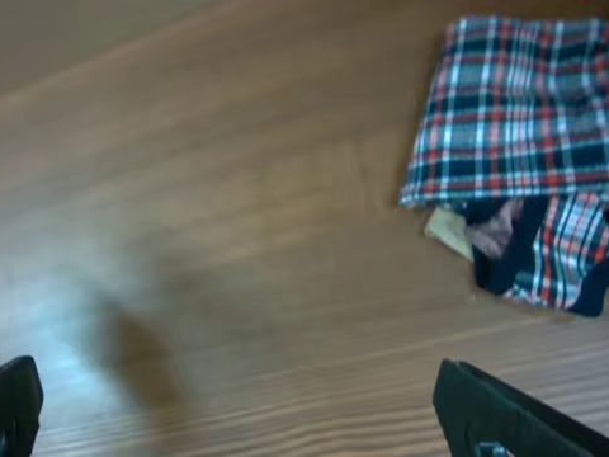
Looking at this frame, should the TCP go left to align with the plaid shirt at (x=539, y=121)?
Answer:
nope
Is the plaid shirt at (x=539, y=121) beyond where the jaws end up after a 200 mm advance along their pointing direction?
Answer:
yep
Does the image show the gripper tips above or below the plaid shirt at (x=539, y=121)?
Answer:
below
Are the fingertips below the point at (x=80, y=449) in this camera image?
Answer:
nope
